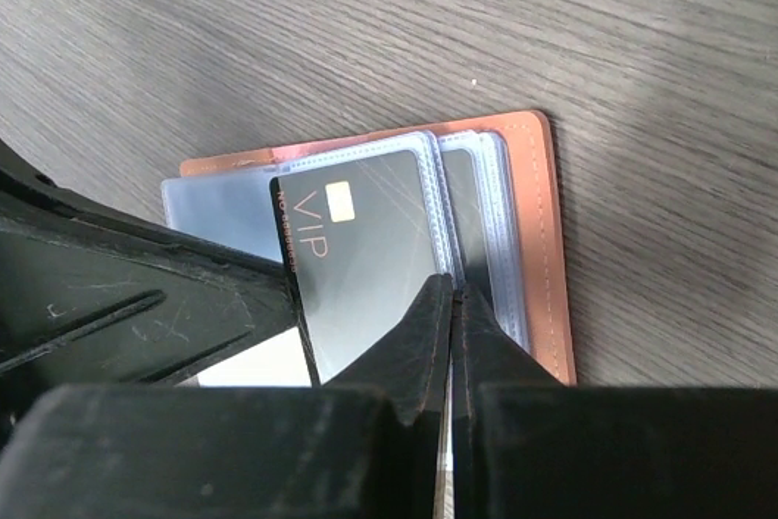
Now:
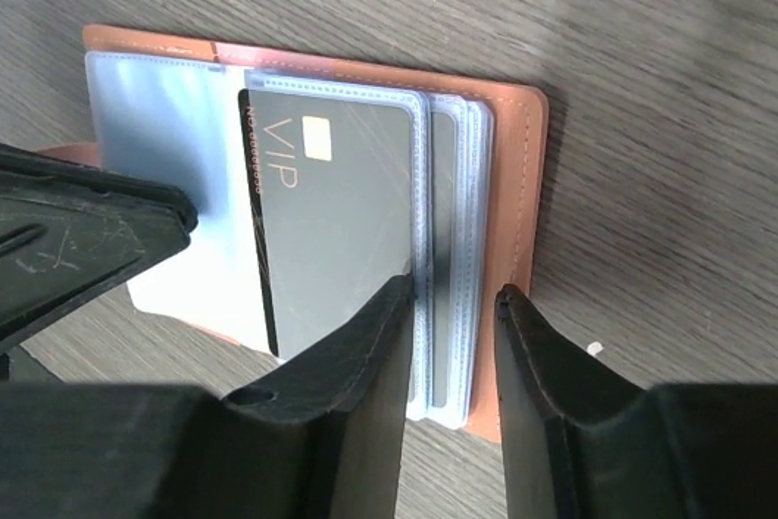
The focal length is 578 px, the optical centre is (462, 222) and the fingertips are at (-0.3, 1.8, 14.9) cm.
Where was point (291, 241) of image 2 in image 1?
[329, 307]
